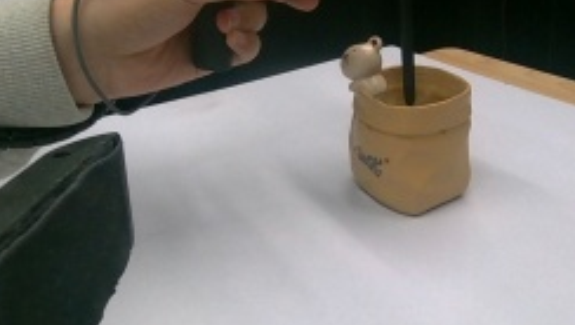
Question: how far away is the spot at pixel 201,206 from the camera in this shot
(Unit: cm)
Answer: 36.8 centimeters

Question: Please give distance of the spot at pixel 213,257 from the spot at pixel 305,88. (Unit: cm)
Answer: 28.7 centimeters

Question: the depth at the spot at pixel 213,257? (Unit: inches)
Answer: 12.4 inches

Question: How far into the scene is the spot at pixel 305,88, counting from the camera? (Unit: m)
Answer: 0.559 meters

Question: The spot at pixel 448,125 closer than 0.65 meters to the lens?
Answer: Yes

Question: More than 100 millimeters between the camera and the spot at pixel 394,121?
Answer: Yes

